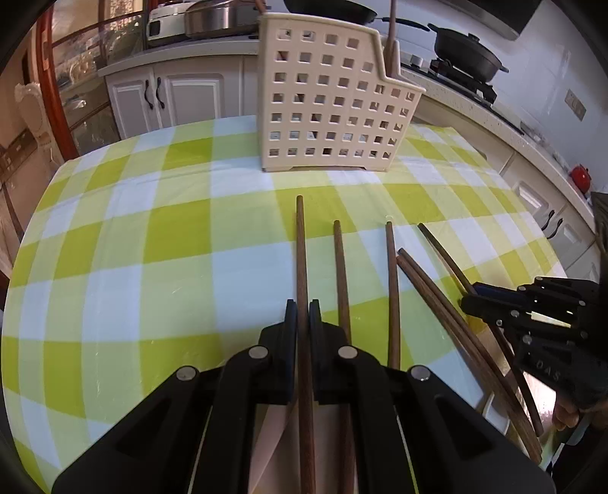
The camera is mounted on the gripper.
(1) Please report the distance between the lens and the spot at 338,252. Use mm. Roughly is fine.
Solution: 170
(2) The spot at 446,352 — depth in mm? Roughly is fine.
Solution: 133
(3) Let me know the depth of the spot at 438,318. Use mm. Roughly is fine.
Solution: 148
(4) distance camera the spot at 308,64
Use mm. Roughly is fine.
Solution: 132
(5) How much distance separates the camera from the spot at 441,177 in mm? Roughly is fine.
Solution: 264
